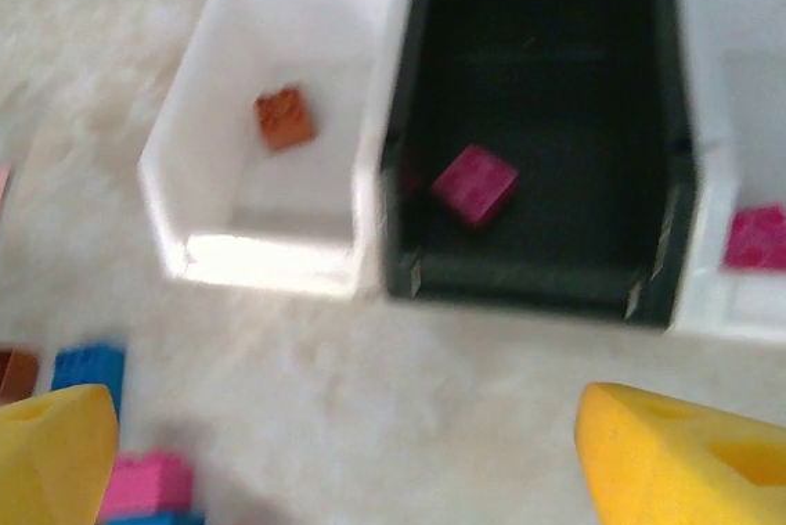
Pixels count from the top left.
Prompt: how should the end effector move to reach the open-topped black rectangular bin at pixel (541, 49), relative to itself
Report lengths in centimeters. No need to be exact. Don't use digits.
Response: twelve centimetres right; two centimetres up; twenty-six centimetres forward

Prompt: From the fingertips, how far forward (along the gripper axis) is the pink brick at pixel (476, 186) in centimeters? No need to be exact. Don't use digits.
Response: nineteen centimetres

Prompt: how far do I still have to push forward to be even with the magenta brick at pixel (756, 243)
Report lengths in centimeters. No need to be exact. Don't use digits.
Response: thirteen centimetres

